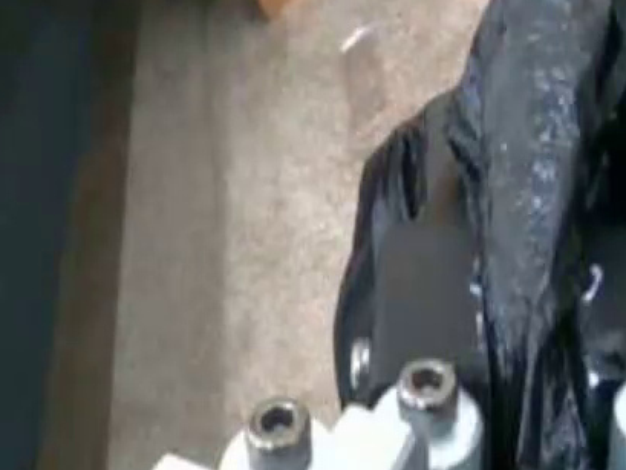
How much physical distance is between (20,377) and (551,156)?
49.2cm

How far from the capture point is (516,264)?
10.0 cm

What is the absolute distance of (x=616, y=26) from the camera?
0.114m

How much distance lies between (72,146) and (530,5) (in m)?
0.618

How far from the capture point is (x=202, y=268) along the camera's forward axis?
84.5cm

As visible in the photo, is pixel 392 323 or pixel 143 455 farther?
pixel 143 455

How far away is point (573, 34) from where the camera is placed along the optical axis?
0.111 m

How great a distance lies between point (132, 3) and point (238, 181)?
19.00 inches

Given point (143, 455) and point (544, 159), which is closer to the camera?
point (544, 159)

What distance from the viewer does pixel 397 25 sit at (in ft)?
2.820

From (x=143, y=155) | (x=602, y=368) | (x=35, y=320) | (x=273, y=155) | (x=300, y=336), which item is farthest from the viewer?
(x=143, y=155)

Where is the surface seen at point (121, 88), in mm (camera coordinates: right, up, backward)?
(-271, 161, -1137)

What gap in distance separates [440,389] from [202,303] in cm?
74.0

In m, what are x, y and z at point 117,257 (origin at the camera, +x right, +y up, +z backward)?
(-0.228, -0.020, -0.940)

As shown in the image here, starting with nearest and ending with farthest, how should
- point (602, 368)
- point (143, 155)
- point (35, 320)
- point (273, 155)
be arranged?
point (602, 368), point (35, 320), point (273, 155), point (143, 155)

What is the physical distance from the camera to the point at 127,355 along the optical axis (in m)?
0.842

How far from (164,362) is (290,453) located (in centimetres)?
73.3

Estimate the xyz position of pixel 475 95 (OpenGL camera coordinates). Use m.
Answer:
(0.027, 0.018, -0.123)

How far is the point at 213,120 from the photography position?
3.193ft

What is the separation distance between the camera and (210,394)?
0.748 m

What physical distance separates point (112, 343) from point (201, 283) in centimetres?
11.6

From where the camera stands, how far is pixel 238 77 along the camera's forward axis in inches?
38.90

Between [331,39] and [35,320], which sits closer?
[35,320]
